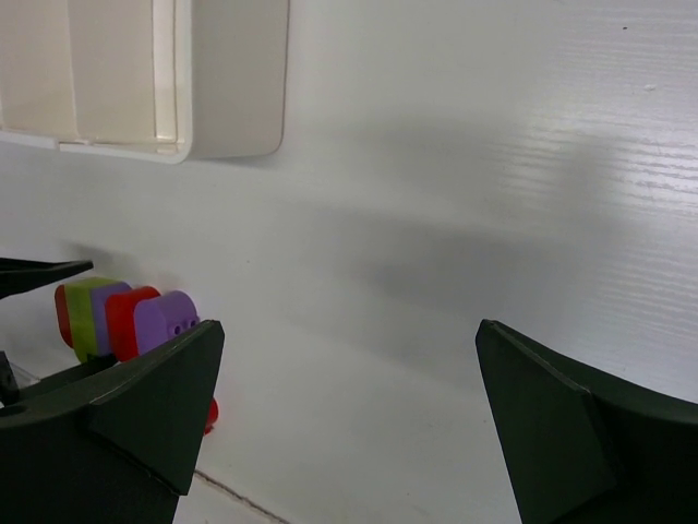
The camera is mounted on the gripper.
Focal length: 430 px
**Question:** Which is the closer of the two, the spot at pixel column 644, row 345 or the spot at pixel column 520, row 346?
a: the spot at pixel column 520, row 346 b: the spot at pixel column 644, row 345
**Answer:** a

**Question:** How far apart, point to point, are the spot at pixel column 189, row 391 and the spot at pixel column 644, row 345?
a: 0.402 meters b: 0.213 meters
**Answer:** b

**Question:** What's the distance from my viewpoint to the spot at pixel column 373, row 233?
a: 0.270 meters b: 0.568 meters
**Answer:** a

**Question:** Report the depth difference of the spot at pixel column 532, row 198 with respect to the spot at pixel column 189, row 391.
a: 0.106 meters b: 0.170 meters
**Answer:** a

